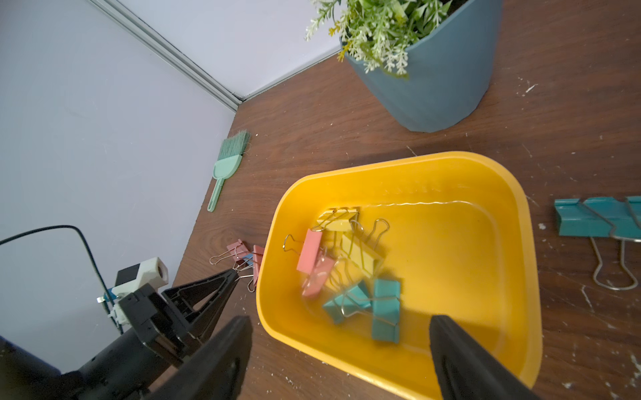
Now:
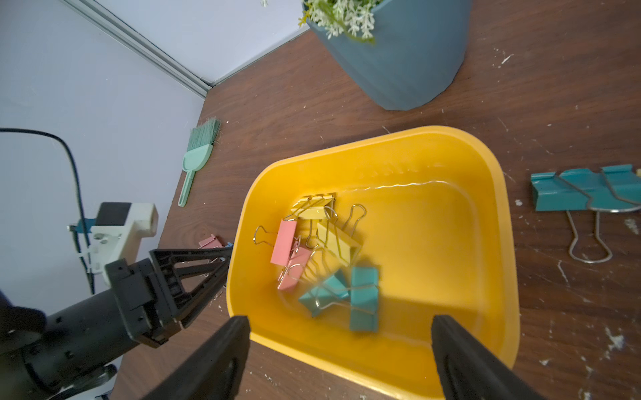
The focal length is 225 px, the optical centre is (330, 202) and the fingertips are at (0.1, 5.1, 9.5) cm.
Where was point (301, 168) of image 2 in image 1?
[327, 183]
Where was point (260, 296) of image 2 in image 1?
[285, 300]
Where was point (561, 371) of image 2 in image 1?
[584, 395]
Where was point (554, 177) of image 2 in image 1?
[577, 203]
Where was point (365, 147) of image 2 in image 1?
[390, 168]
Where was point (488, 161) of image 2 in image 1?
[512, 185]
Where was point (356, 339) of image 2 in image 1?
[377, 348]
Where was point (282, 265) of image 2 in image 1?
[307, 273]
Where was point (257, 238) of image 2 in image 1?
[286, 245]
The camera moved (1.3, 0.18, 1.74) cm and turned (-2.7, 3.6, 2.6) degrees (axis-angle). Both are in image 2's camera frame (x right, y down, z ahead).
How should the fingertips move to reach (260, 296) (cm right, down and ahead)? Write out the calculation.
Match in image 1: (285, 300)
Lens distortion: small
With the camera's turn undone = (285, 300) rotated by (2.7, -3.6, -2.6) degrees = (275, 291)
Shift in x = 275 - 260 = 15 px
Pixels from centre = 275 - 330 = -55 px
Depth = (focal length * move right - pixels from centre * move ahead) / shift = (225 * 1.3 - (-55) * 1.74) / 15 = (292.5 - (-95.7)) / 15 = 388.2 / 15 = 25.9 cm
Right of the camera ≈ -8.2 cm
Down from the camera ≈ 10.2 cm
From the fingertips = (right, down, depth) - fingertips = (-8.2, 10.2, 25.9) - (0.1, 5.1, 9.5) = (-8.3, 5.1, 16.4) cm
Between the fingers? no
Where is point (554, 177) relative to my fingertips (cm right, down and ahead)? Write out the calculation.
Match in image 1: (577, 203)
Lens distortion: small
With the camera's turn undone = (577, 203) rotated by (2.7, -3.6, -2.6) degrees = (548, 182)
Shift in x = 548 - 554 = -6 px, too small to triangulate
Depth ≈ 16.5 cm
Right of the camera = (x - centre x) * depth / focal length = (554 - 330) * 16.5 / 225 = 16.4 cm
Down from the camera = (y - centre y) * depth / focal length = (177 - 202) * 16.5 / 225 = -1.8 cm
From the fingertips = (right, down, depth) - fingertips = (16.4, -1.8, 16.5) - (0.1, 5.1, 9.5) = (16.3, -6.9, 7.0) cm
Between the fingers? no
